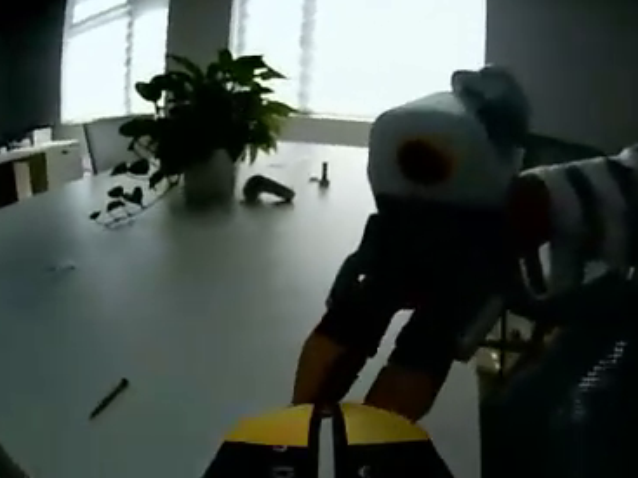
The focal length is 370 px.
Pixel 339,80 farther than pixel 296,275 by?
around 1.78 metres
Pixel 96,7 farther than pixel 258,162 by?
around 1.35 metres
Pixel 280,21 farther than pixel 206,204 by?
around 1.43 metres
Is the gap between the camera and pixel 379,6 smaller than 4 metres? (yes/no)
yes
